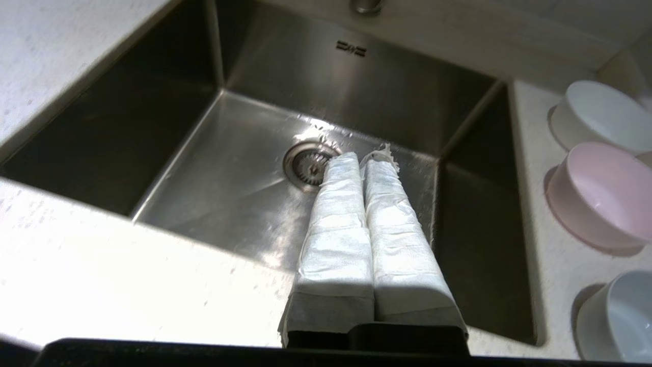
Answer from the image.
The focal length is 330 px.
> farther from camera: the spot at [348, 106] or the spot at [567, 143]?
the spot at [348, 106]
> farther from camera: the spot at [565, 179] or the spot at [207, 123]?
the spot at [207, 123]
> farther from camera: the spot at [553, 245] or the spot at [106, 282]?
the spot at [553, 245]
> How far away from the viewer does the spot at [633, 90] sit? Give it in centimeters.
around 49.9 cm
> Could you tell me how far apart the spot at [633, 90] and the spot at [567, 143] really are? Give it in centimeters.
around 19.6 cm
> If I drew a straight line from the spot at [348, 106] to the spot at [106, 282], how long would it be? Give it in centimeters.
around 48.4 cm
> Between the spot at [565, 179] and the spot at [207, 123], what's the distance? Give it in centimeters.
around 56.8 cm
